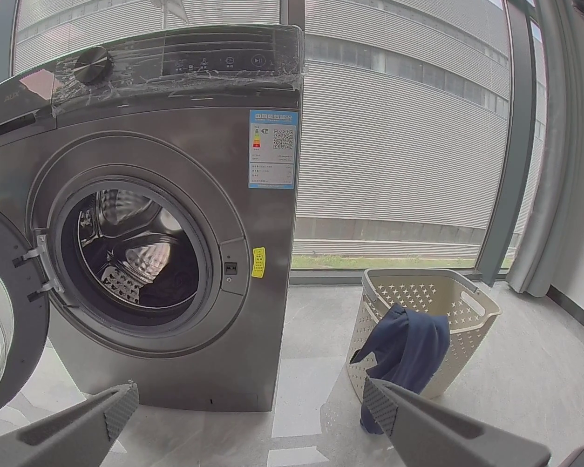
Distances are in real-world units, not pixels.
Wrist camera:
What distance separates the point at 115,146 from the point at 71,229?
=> 8.6 in
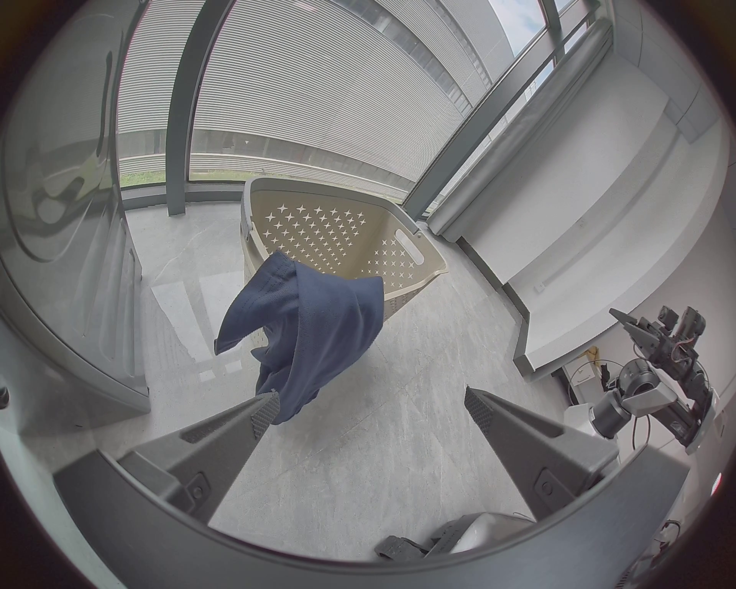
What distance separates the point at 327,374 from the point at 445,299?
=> 37.3 in
